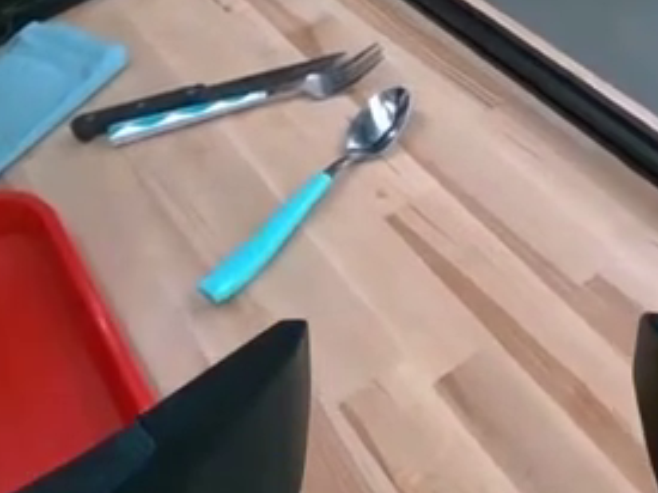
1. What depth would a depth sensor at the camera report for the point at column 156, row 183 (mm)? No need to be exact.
553
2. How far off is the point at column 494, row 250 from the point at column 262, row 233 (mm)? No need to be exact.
142
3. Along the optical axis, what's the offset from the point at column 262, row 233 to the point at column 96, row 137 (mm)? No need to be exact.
109
